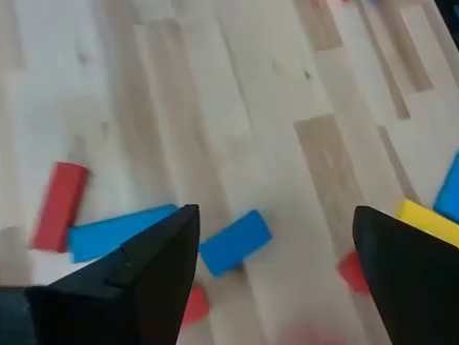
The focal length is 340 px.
(1) If I stand where the camera is, which way do I move my hand to go from the red block at (61, 205) to the blue block at (234, 242), right or left?
Solution: right
(2) Which way, rightward or leftward in the camera's view, must the red block at (61, 205) be slid to knock into the blue block at (234, 242)?
Solution: rightward
